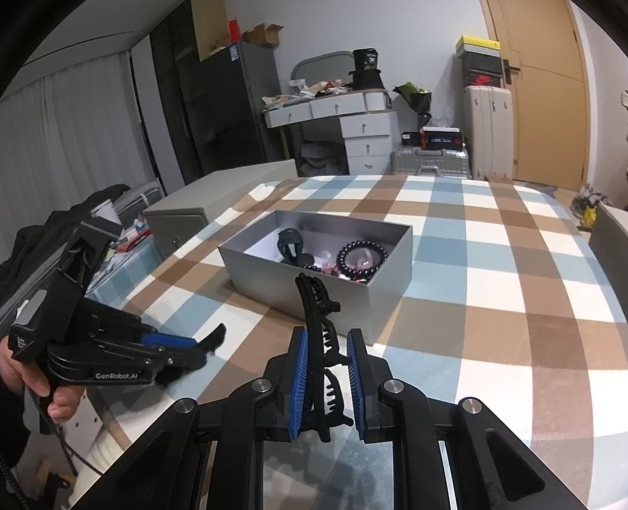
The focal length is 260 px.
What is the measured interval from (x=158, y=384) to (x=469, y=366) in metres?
0.277

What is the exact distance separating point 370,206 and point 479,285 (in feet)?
0.851

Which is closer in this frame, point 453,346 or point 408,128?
point 453,346

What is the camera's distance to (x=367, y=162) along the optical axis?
5.587ft

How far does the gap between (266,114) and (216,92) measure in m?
0.570

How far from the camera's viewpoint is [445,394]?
0.143m

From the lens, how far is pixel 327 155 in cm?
196.6

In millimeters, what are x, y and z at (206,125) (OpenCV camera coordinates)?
(-1031, -1244, 2084)

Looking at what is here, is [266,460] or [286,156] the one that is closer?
[266,460]

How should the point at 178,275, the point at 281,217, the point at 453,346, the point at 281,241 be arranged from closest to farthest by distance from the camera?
the point at 453,346, the point at 281,241, the point at 281,217, the point at 178,275

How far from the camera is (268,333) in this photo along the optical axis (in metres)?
0.233

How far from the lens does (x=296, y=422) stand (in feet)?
0.227

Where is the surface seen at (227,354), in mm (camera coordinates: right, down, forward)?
(-82, 92, 218)

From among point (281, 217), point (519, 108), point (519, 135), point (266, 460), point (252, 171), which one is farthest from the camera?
point (519, 135)

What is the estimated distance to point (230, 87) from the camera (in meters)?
1.719

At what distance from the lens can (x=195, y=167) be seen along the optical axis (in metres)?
2.469

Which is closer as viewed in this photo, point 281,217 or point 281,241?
point 281,241

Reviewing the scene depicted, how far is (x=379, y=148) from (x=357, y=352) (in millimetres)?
1743

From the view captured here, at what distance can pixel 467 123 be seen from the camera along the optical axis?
51.28 inches

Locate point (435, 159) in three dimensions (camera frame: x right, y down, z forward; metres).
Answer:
(0.667, -0.542, 1.249)

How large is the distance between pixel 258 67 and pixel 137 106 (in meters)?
1.766

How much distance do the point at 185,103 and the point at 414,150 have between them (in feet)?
7.263

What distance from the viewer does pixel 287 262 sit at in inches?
11.65
